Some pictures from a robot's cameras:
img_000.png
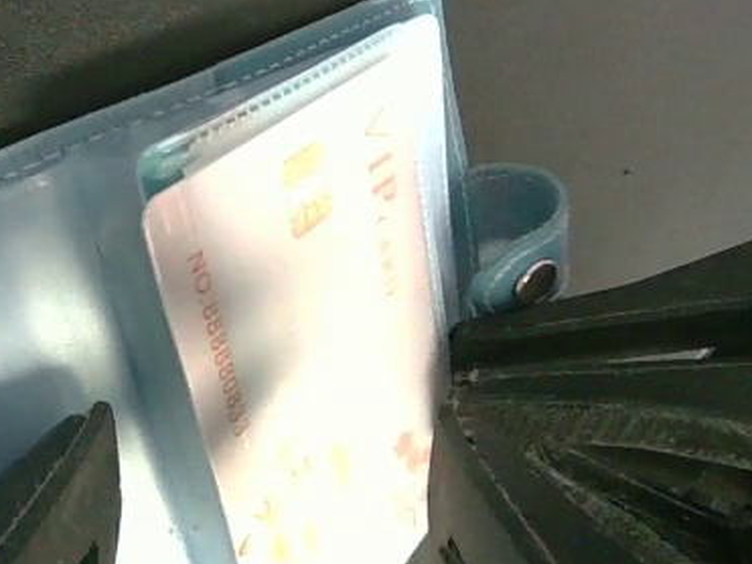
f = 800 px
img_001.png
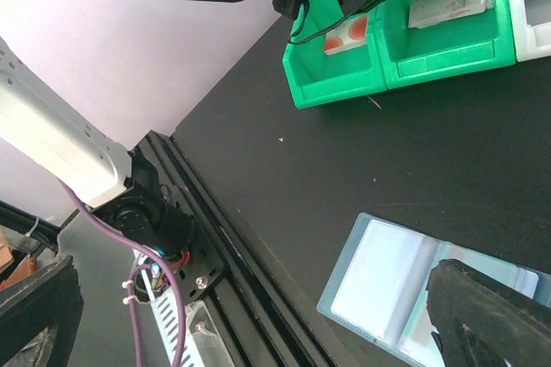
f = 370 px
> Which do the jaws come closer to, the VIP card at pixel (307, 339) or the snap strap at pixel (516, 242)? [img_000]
The VIP card
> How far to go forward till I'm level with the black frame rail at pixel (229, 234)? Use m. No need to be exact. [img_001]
Around 0.32m
